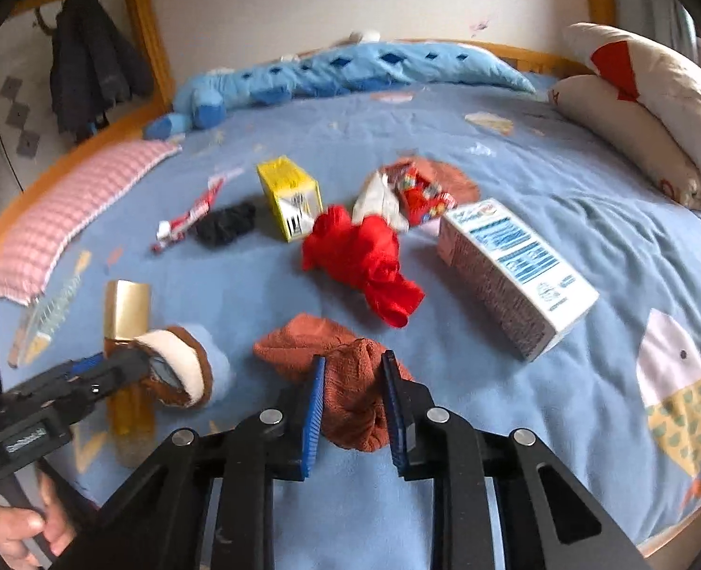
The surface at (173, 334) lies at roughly 14 cm from the camera.
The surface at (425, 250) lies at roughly 22 cm from the camera.
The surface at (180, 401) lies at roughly 13 cm from the camera.
